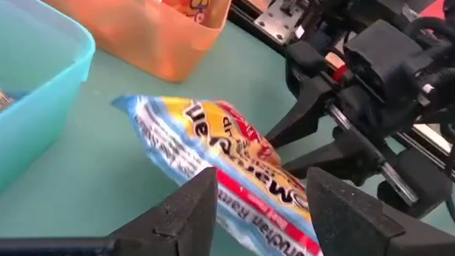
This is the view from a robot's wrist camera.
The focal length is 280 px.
Describe the move, relative to the hand, that would put the fingertips at the teal bin located at (29, 46).
0.120 m left, 0.046 m up, 0.057 m forward
